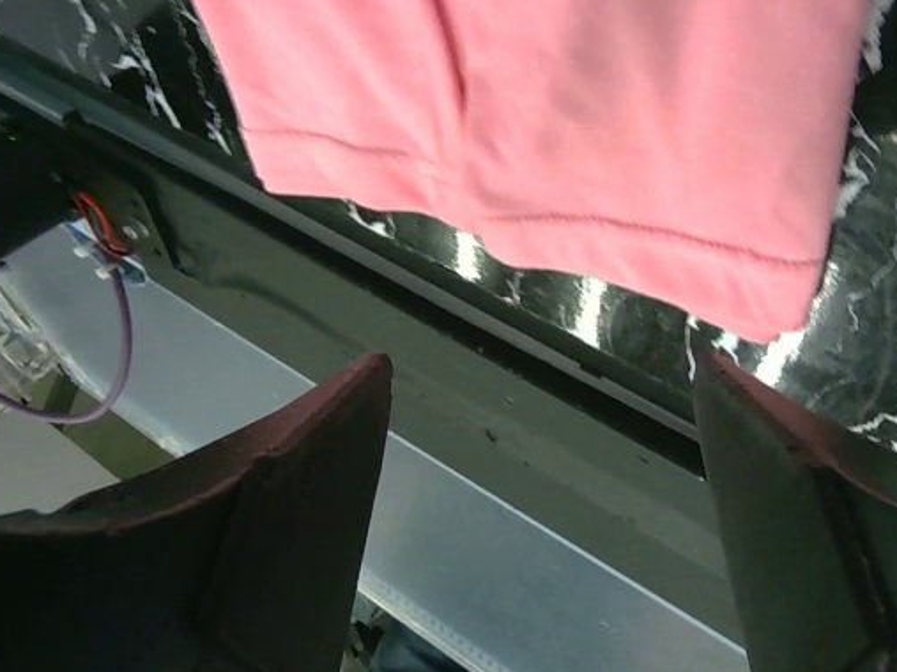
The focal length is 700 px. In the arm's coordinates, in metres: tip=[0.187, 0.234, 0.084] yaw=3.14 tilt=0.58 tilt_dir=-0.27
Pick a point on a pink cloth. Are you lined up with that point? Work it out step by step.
Pink cloth: pixel (574, 52)
Spot straight below the gripper: (674, 204)
Offset right in the picture ≈ -0.030 m
Offset up in the picture ≈ 0.040 m
Picture right, in the arm's axes = (cos(yaw), sin(yaw)) = (cos(3.14), sin(3.14)) = (-1.000, 0.002)
Picture up, in the arm's axes = (-sin(yaw), cos(yaw)) = (-0.002, -1.000)
Move = offset right × picture right + offset up × picture up = -0.030 × (-1.000, 0.002) + 0.040 × (-0.002, -1.000) = (0.030, -0.040) m
Target = tip + move = (0.187, 0.234) + (0.030, -0.040) = (0.217, 0.194) m
Length of the move = √(0.030² + (-0.040)²) = 0.050 m
Lined up (within 0.02 m)? 0.050 ≥ 0.02, so no
